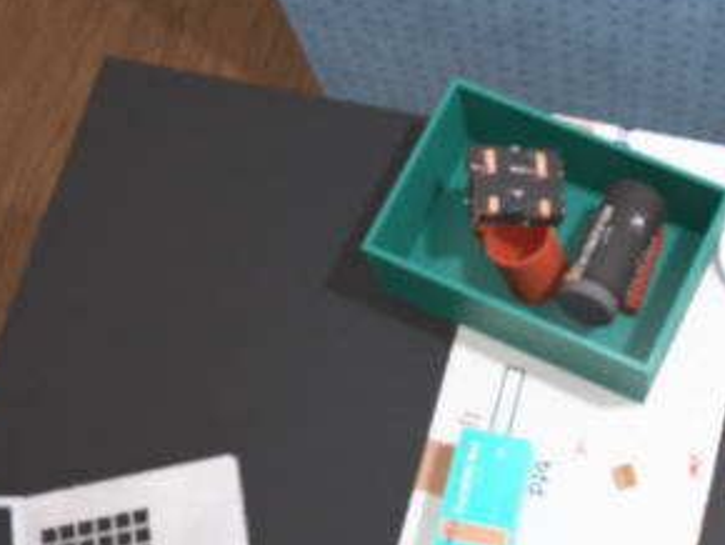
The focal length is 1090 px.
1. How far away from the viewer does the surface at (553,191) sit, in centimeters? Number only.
105.0
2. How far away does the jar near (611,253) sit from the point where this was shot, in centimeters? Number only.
101.7
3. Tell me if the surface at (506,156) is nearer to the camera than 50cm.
No.
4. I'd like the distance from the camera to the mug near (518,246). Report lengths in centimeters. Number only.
113.1
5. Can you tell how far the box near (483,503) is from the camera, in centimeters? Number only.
99.7
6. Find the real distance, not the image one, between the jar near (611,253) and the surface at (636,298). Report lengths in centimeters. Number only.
8.8
